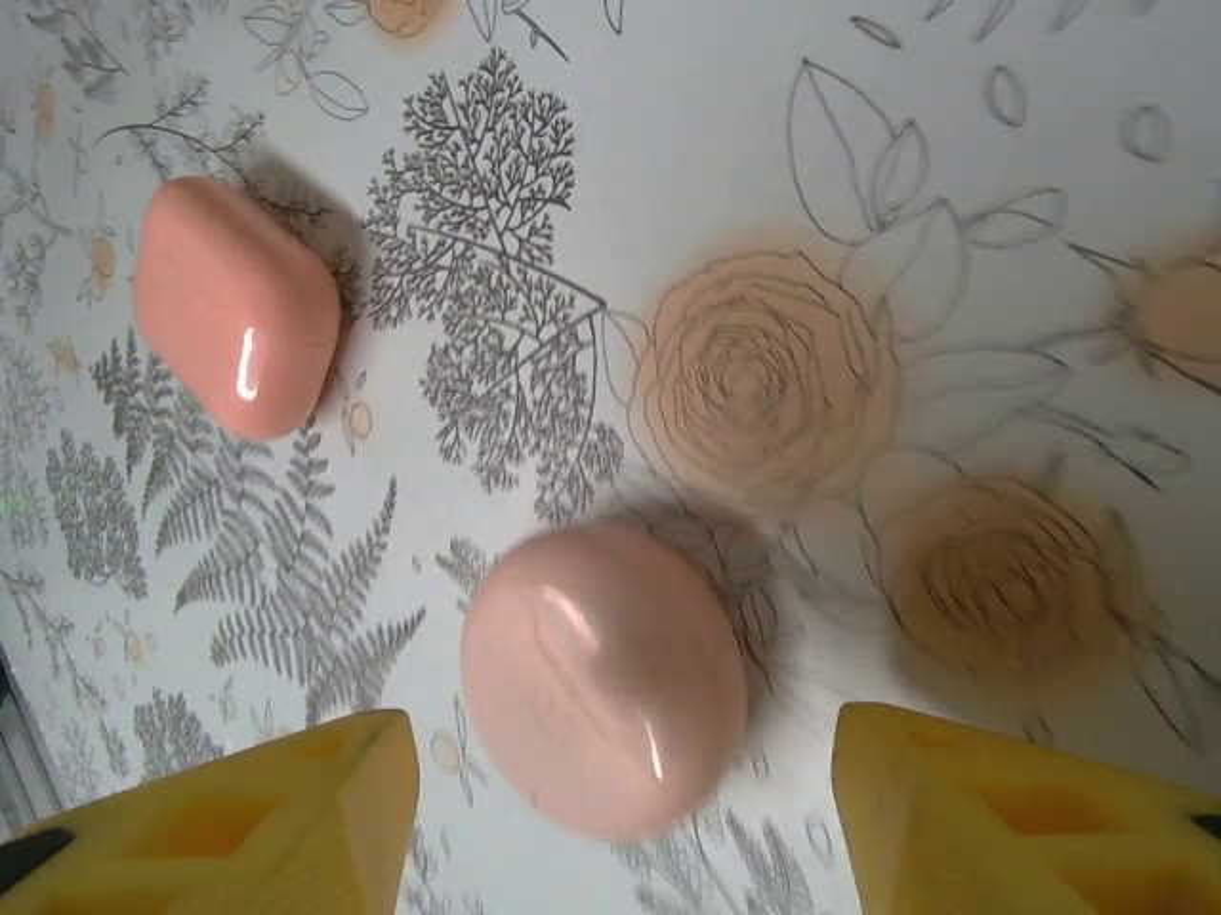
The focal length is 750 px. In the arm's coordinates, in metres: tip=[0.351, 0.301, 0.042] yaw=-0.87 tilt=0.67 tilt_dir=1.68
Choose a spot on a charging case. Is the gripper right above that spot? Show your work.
Charging case: pixel (239, 305)
Where the gripper would land: (669, 708)
Error right in the image ≈ -0.094 m
Error up in the image ≈ 0.062 m
Image right, in the arm's axes = (cos(yaw), sin(yaw)) = (cos(-0.87), sin(-0.87)) = (0.645, -0.764)
Image up, in the arm's axes = (-sin(yaw), cos(yaw)) = (0.764, 0.645)
Move = error right × image right + error up × image up = -0.094 × (0.645, -0.764) + 0.062 × (0.764, 0.645) = (-0.013, 0.112) m
New position = tip + move = (0.351, 0.301) + (-0.013, 0.112) = (0.338, 0.413) m
Distance to move = √((-0.013)² + 0.112²) = 0.113 m
Lined up (within 0.02 m)? 0.113 ≥ 0.02, so no
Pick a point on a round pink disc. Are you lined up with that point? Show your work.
Round pink disc: pixel (601, 677)
Where the gripper would land: (669, 708)
Error right in the image ≈ -0.010 m
Error up in the image ≈ 0.004 m
Image right, in the arm's axes = (cos(yaw), sin(yaw)) = (cos(-0.87), sin(-0.87)) = (0.645, -0.764)
Image up, in the arm's axes = (-sin(yaw), cos(yaw)) = (0.764, 0.645)
Move = error right × image right + error up × image up = -0.010 × (0.645, -0.764) + 0.004 × (0.764, 0.645) = (-0.003, 0.010) m
New position = tip + move = (0.351, 0.301) + (-0.003, 0.010) = (0.348, 0.311) m
Distance to move = √((-0.003)² + 0.010²) = 0.010 m
Lined up (within 0.02 m)? 0.010 < 0.02, so yes
